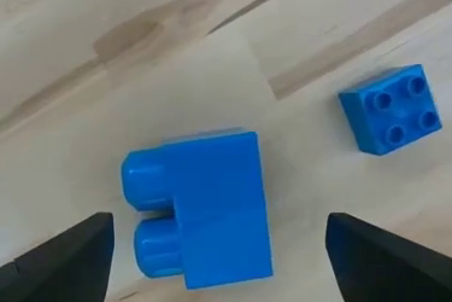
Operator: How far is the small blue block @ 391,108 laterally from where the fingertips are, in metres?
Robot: For the small blue block @ 391,108: 0.080 m right.
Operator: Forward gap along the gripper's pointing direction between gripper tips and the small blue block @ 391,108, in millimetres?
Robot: I'd say 73 mm.
